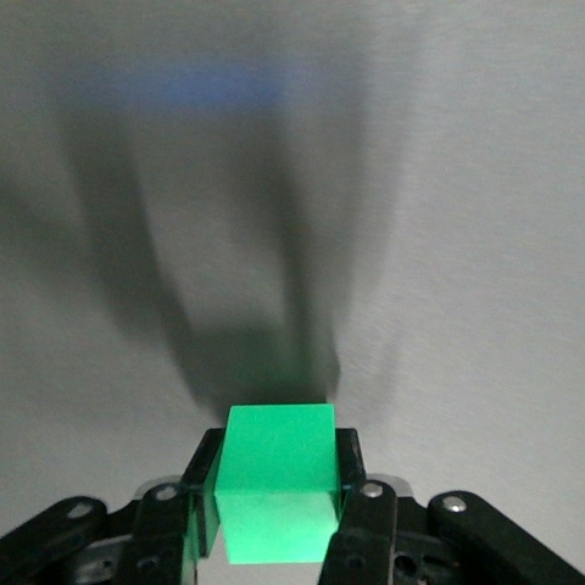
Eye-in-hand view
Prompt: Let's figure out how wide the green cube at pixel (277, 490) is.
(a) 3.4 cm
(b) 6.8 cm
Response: (a)

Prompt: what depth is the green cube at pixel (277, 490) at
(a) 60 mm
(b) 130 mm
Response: (b)

